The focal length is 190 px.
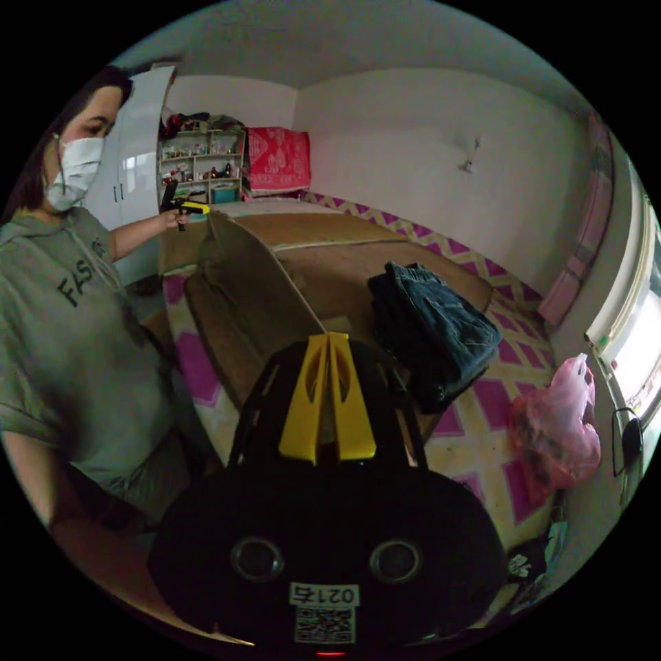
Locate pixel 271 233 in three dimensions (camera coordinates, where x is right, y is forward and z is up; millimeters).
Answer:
(-416, 1184, 700)

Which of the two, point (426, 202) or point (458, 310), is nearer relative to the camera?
point (458, 310)

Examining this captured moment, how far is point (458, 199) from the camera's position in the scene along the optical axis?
4.312ft

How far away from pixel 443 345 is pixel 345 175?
105.53 inches

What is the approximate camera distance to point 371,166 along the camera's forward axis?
1745 mm

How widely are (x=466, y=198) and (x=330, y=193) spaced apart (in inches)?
71.49

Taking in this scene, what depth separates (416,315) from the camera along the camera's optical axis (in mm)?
477

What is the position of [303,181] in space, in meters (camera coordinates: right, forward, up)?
(-0.450, 2.407, 2.369)

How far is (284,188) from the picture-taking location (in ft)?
7.712

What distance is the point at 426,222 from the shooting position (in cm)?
165.8

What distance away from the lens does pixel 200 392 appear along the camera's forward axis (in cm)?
39.4

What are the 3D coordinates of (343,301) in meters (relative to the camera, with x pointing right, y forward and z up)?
(0.041, 0.706, 0.128)

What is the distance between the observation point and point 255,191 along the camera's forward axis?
7.136 ft

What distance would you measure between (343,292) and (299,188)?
9.020ft

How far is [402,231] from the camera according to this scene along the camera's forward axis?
187.6 centimetres

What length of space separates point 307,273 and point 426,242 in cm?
158.2

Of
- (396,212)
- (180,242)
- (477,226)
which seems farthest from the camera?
(396,212)

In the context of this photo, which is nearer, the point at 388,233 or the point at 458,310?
the point at 458,310

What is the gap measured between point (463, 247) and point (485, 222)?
1.086ft

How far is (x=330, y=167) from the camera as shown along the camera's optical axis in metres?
2.104

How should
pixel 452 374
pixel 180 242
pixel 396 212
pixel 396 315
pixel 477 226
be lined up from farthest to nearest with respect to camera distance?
1. pixel 396 212
2. pixel 477 226
3. pixel 180 242
4. pixel 396 315
5. pixel 452 374

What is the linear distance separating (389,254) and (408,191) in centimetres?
110.0

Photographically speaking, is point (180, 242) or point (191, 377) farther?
point (180, 242)
